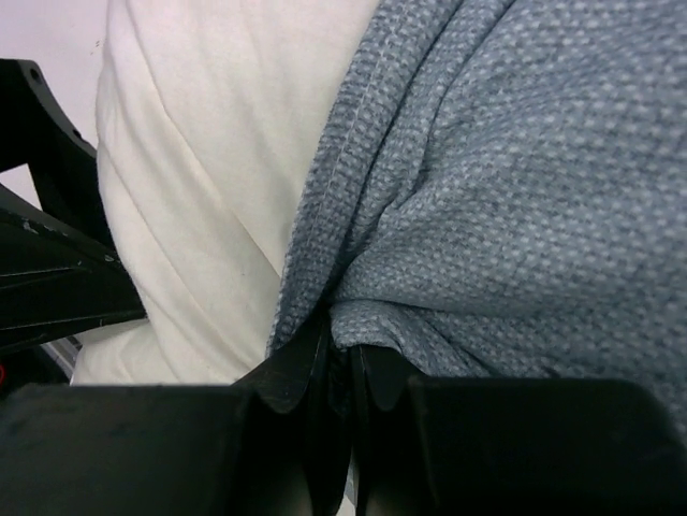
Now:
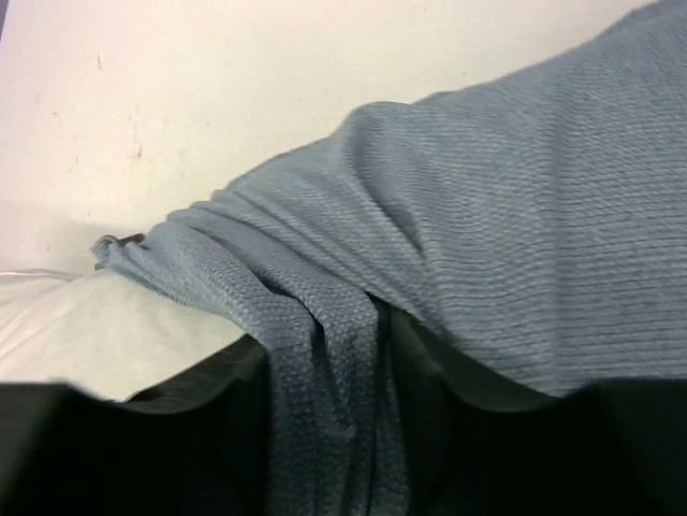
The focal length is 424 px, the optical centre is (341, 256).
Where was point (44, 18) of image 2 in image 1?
out of view
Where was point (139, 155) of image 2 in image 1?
out of view
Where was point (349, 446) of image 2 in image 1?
moved
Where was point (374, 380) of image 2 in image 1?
moved
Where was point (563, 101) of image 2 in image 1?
out of view
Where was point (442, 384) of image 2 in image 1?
on the gripper
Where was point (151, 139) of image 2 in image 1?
out of view
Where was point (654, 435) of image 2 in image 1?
on the gripper
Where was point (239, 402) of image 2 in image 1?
on the gripper
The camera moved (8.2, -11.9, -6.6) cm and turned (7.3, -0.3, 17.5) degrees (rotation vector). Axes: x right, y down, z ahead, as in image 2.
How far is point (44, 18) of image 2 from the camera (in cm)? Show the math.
Match in image 1: out of view, so can't triangulate
Estimated depth ≈ 52.5 cm
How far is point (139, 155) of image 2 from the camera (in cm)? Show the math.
Match in image 1: out of view, so can't triangulate
Estimated depth ≈ 45.0 cm
